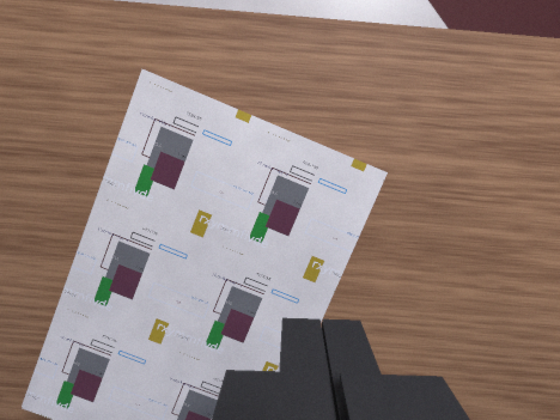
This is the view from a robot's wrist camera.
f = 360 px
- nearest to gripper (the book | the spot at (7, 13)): book
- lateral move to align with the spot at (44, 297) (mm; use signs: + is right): -178
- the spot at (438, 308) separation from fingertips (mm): 174
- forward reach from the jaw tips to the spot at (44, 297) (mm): 132
